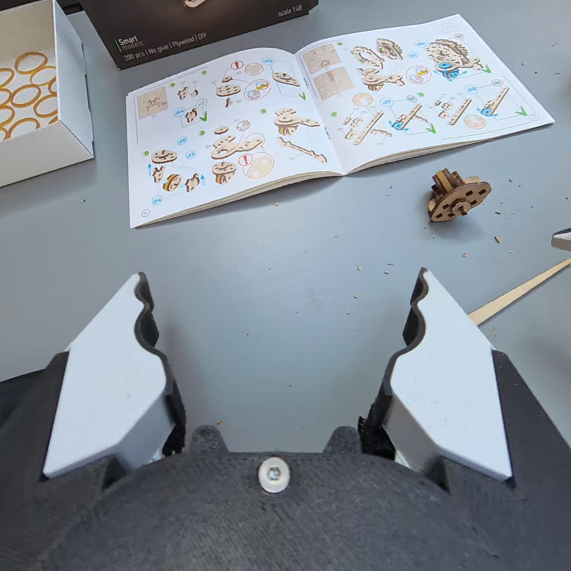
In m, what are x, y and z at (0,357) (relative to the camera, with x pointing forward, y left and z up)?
(0.162, 0.173, -0.043)

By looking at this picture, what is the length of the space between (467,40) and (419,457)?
0.328 m

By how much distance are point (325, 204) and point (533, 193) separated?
133 millimetres

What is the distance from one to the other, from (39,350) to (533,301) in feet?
0.947

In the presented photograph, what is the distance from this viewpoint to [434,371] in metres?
0.074

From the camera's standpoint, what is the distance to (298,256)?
0.173 metres

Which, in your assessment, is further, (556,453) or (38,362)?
(38,362)

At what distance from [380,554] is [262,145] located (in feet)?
0.687

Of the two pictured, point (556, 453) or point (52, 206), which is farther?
point (52, 206)

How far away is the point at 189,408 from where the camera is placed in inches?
5.70

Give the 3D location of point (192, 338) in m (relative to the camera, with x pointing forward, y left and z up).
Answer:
(0.158, 0.055, -0.031)

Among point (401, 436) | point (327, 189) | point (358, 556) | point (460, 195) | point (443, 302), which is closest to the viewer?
point (358, 556)

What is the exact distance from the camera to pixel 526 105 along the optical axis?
20.2cm

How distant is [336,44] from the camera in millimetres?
235

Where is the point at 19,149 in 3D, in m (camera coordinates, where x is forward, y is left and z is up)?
(0.189, 0.188, 0.096)

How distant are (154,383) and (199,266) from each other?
0.113 meters

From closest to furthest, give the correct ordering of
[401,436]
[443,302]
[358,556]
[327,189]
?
1. [358,556]
2. [401,436]
3. [443,302]
4. [327,189]

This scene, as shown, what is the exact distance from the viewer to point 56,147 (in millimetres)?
197

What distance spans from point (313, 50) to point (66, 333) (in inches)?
11.46

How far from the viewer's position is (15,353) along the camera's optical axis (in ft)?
0.531

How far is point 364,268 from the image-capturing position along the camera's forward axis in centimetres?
16.7

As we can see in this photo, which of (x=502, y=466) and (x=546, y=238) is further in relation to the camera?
(x=546, y=238)

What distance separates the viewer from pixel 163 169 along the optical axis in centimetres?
20.1
